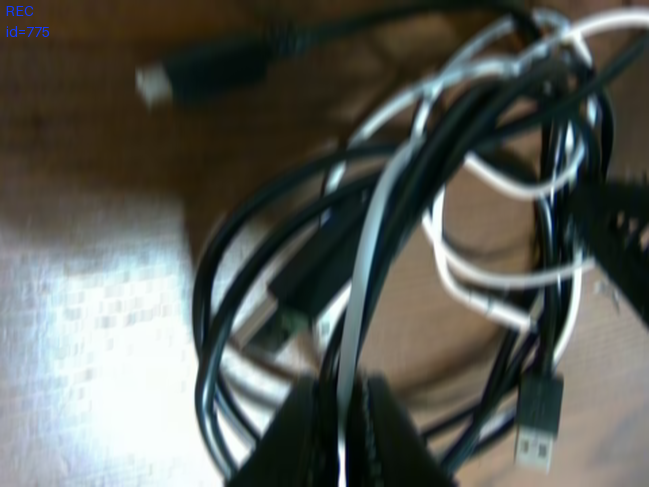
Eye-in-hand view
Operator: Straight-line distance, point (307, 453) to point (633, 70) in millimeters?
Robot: 163
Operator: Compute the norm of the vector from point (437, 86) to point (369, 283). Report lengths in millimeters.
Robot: 61
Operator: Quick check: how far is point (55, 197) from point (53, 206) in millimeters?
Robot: 2
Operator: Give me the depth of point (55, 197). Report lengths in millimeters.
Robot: 102
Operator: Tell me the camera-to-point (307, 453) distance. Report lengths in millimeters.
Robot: 64
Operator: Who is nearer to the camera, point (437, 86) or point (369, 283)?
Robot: point (369, 283)
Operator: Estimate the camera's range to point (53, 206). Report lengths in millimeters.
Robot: 102
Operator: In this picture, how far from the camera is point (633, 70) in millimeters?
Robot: 145
